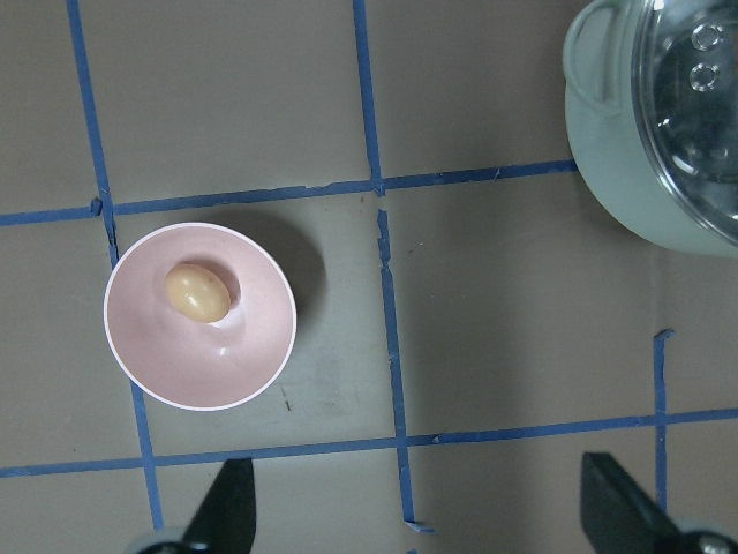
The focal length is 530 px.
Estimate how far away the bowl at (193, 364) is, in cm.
40.5
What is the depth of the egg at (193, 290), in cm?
43.8
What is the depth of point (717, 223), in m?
0.340
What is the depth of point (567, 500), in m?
0.502
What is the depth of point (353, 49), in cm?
43.6
